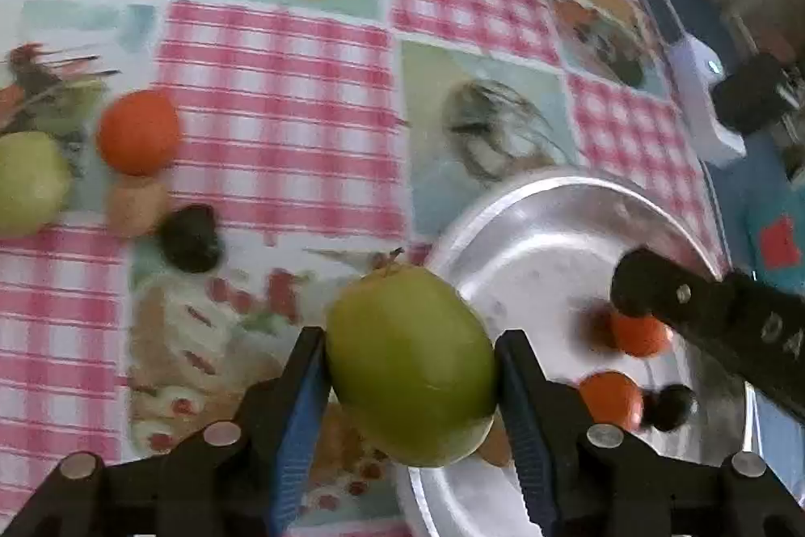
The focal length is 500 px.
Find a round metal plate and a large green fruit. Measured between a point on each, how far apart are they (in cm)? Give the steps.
Round metal plate: at (535, 251), depth: about 24.9 cm
Large green fruit: at (409, 357), depth: about 9.8 cm
Gap across the image: about 6.6 cm
Depth gap = 24.9 - 9.8 = 15.1 cm
Total distance = sqrt(gap across the image^2 + depth gap^2) = sqrt(6.6^2 + 15.1^2) = 16.5 cm
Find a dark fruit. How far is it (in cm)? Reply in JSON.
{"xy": [189, 240], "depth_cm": 17.0}
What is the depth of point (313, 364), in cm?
10.2
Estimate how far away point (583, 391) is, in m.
0.207
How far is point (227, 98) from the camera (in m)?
0.215
